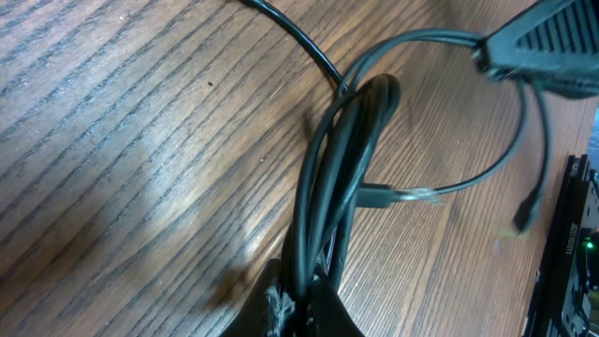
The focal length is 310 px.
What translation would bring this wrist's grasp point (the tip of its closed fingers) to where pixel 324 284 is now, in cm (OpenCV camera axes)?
(0.7, -0.5, -1.9)

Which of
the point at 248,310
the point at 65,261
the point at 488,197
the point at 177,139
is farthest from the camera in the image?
the point at 488,197

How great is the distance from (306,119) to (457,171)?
6.41 inches

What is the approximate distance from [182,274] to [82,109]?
75mm

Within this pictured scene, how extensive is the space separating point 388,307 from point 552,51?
0.574 feet

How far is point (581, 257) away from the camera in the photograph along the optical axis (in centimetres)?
34.4

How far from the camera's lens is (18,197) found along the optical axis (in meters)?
0.100

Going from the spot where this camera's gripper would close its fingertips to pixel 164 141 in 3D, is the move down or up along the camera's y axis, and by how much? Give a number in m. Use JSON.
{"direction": "up", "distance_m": 0.045}

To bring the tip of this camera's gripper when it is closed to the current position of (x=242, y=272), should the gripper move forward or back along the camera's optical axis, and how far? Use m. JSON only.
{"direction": "forward", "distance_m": 0.049}

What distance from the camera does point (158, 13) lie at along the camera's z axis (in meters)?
0.127

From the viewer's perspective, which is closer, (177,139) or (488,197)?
(177,139)

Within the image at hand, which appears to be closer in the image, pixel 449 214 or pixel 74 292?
pixel 74 292

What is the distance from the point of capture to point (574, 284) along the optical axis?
338mm

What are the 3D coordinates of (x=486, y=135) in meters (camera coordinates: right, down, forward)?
(0.181, -0.033, 0.294)

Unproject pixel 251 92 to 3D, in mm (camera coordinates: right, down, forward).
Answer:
(-24, -38, 150)

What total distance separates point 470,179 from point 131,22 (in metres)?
0.276

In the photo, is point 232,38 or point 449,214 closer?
point 232,38

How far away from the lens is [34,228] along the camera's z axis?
0.334ft

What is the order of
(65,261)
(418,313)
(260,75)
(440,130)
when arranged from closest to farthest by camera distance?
(65,261), (260,75), (418,313), (440,130)

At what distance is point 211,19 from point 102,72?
0.177ft

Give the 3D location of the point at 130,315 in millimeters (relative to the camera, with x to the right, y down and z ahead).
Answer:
(-66, 57, 117)

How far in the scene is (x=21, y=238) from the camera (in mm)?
100

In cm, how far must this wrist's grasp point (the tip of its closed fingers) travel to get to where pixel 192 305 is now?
6.3

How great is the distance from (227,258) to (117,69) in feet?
0.300

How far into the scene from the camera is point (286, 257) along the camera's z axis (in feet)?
0.279

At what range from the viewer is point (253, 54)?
0.497 ft

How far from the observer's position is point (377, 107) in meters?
0.104
